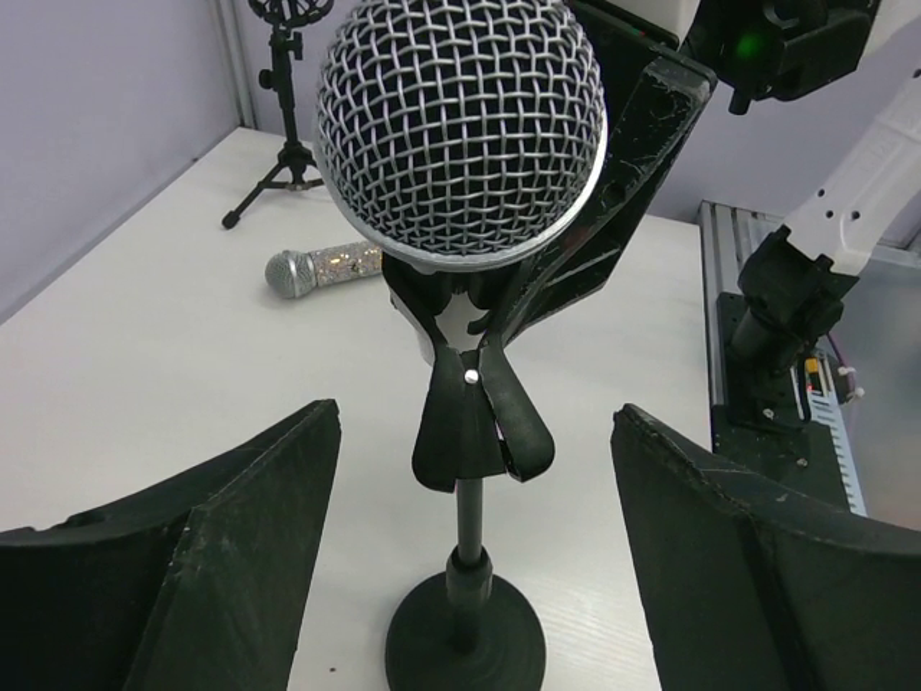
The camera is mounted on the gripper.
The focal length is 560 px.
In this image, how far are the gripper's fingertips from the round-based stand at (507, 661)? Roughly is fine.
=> about 30 centimetres
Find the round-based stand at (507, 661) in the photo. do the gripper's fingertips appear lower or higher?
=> higher
